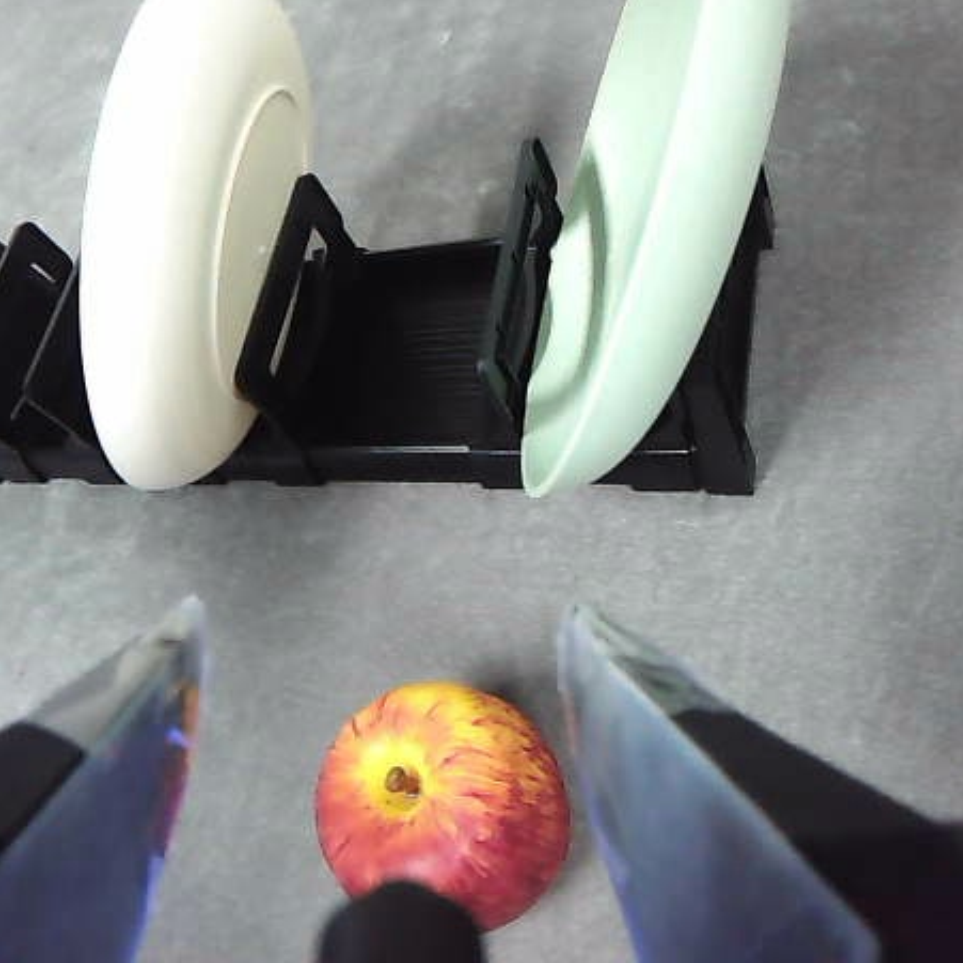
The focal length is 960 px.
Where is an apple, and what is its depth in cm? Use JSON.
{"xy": [443, 797], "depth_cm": 26.6}
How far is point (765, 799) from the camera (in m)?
0.083
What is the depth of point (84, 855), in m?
0.090
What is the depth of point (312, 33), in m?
0.594
